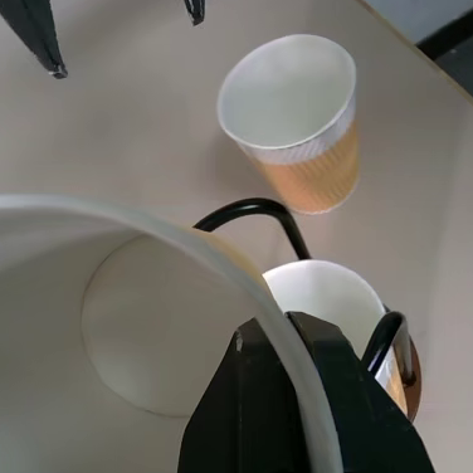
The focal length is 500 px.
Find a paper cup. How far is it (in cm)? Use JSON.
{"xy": [288, 98], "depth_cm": 28.2}
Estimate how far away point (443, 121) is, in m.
0.309
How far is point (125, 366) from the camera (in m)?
0.142
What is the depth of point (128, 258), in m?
0.123
